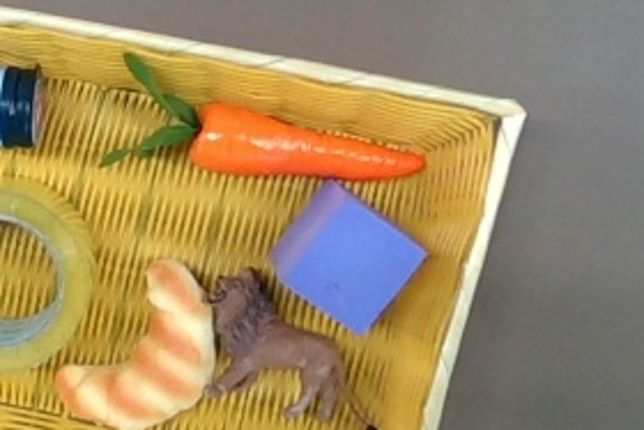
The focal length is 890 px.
If the picture were mirrored top-to-bottom, would the carrot at (231, 141) then sit nearer the top edge than the purple block at (343, 256)?
Answer: No
For someone opposite the camera, to bring the purple block at (343, 256) closer to the carrot at (231, 141), should I say move it to your right or left?
Answer: Right
If the purple block at (343, 256) were pushed straight toward the carrot at (231, 141), which way would it move from the camera's view, left or right?
Answer: Left
